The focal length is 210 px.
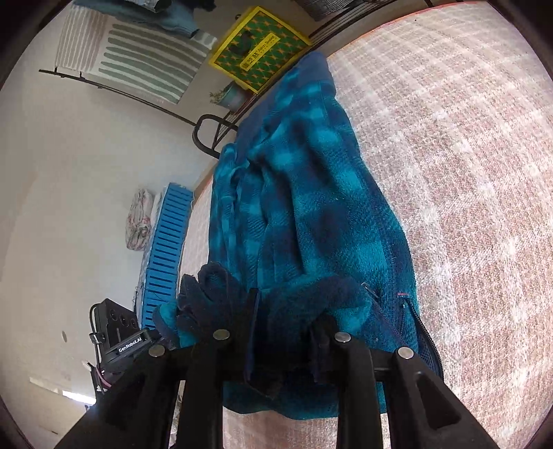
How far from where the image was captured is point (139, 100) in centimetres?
73.7

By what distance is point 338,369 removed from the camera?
0.067m

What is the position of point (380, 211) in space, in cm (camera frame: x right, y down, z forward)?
(6.2, -1.8, 12.1)

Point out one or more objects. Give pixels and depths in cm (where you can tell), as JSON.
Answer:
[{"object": "blue slatted crate", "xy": [166, 255], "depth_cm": 163.9}, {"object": "jacket", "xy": [304, 214], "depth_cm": 15.6}, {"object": "bedspread", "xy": [466, 172]}]

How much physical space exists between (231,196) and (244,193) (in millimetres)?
31

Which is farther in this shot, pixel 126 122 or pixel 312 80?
pixel 126 122

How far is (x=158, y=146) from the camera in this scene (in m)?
1.403

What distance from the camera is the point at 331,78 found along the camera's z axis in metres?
0.210

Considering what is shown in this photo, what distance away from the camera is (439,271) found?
3.97 inches

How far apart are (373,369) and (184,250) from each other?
2.139 feet

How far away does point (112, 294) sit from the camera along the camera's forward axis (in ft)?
5.959

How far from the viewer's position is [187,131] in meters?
1.323

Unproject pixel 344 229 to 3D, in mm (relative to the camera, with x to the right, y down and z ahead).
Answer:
(41, -7, 132)

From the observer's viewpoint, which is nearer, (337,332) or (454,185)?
(337,332)

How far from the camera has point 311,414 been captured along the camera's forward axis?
9.7 centimetres

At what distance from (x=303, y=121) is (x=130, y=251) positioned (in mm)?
2621

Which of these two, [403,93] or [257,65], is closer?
[403,93]

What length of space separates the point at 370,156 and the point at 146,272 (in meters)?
1.800
